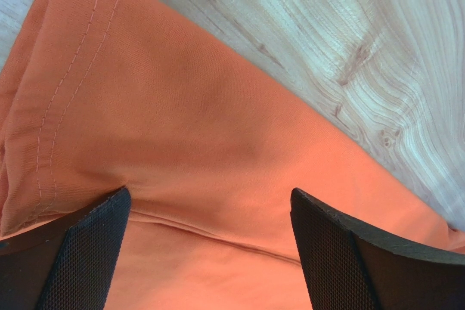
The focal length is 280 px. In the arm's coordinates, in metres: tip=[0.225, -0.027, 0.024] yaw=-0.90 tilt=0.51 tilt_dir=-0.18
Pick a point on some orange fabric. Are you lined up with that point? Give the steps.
Orange fabric: at (129, 104)
Where the gripper would land: (199, 177)
Gap right in the image ≈ -0.033 m
Gap up in the image ≈ 0.049 m
Image right, in the arm's axes = (cos(yaw), sin(yaw)) = (cos(-0.90), sin(-0.90)) = (0.622, -0.783)
Image up, in the arm's axes = (-sin(yaw), cos(yaw)) = (0.783, 0.622)
Move = gap right * image right + gap up * image up = -0.033 * (0.622, -0.783) + 0.049 * (0.783, 0.622) = (0.018, 0.056) m
Goal = tip + move = (0.225, -0.027) + (0.018, 0.056) = (0.243, 0.029) m
Distance to move = sqrt(0.018^2 + 0.056^2) = 0.059 m
Lined up (within 0.02 m)? 0.059 >= 0.02, so no
